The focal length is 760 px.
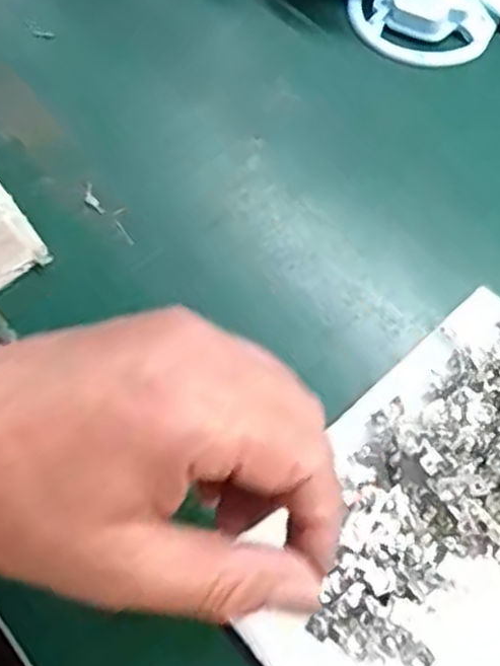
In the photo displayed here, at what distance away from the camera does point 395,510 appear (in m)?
0.326

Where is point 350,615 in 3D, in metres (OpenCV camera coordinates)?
(0.040, 0.107, 0.313)

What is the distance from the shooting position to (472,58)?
451 mm

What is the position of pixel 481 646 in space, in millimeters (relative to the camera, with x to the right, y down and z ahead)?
(90, 118, 308)

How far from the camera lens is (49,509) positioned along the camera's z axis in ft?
0.732

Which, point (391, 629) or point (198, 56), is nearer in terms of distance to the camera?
point (391, 629)

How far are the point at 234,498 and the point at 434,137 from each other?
268mm

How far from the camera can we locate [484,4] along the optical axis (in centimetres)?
45.1

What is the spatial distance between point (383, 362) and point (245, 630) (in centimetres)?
12.5

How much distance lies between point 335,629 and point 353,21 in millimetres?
352

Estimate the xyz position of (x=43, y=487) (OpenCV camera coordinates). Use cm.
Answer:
(-5.4, 3.9, 22.3)

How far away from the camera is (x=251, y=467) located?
0.230 m

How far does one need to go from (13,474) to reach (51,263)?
0.207 meters

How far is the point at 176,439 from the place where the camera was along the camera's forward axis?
0.218 meters

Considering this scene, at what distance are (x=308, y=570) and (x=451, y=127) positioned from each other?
0.300m

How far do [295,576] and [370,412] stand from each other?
0.119 meters

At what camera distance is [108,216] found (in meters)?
0.420

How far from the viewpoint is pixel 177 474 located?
0.739ft

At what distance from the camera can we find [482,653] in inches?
12.08
